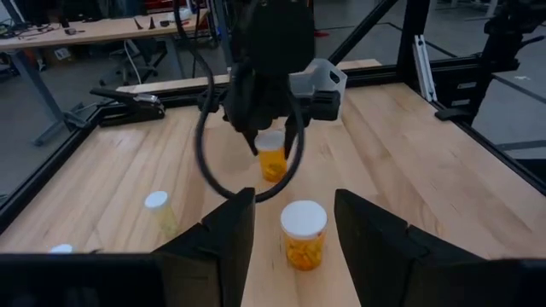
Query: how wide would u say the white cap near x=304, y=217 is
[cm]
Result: 4.5 centimetres
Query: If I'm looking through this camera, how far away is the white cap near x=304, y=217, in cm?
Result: 27.1 centimetres
